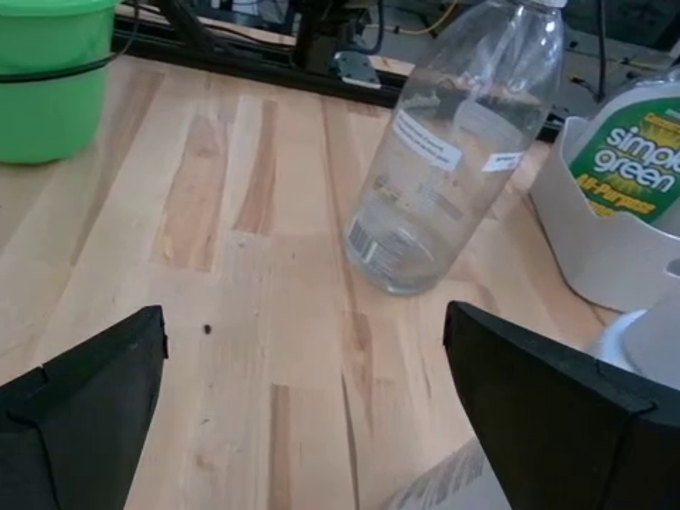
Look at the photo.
1. how much distance between gripper fingers and the bottle at (x=473, y=106)
Reply in plain English.
My estimate: 19.3 cm.
2. Which direction and how far sideways to align the fingertips with the green bucket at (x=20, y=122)? Reply in plain English.
It comes to 18.7 cm left.
3. What's the horizontal offset of the green label from the tool tip in this view? Reply in plain English.
Just about 32.4 cm right.
4. By how much should the gripper move forward to bring its tips level with the green bucket? Reply in plain English.
23.5 cm.
5. what's the forward distance to the green label from the fingertips along the tool axis
Reply in plain English.
About 30.8 cm.
